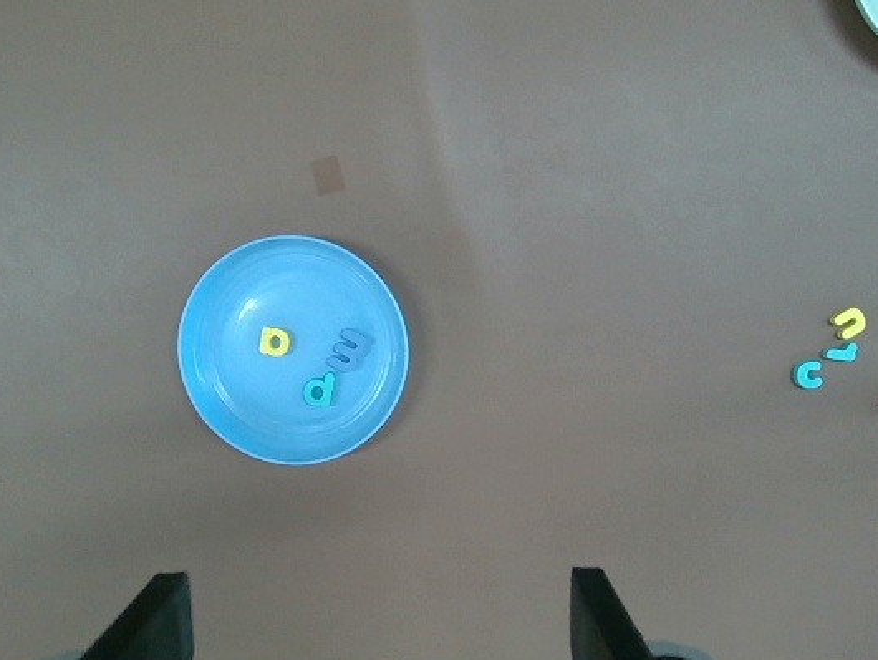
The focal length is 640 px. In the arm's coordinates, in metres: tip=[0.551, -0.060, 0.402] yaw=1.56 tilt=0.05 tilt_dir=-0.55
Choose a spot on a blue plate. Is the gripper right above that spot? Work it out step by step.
Blue plate: pixel (292, 349)
Spot straight below the gripper: (424, 350)
Gap right in the image ~ -0.116 m
Gap up in the image ~ 0.005 m
Image right, in the arm's axes = (cos(yaw), sin(yaw)) = (cos(1.56), sin(1.56)) = (0.011, 1.000)
Image up, in the arm's axes = (-sin(yaw), cos(yaw)) = (-1.000, 0.011)
Move = gap right * image right + gap up * image up = -0.116 * (0.011, 1.000) + 0.005 * (-1.000, 0.011) = (-0.006, -0.116) m
Target = tip + move = (0.551, -0.060) + (-0.006, -0.116) = (0.545, -0.176) m
Distance to move = sqrt((-0.006)**2 + (-0.116)**2) = 0.116 m
Lined up (within 0.02 m)? 0.116 >= 0.02, so no
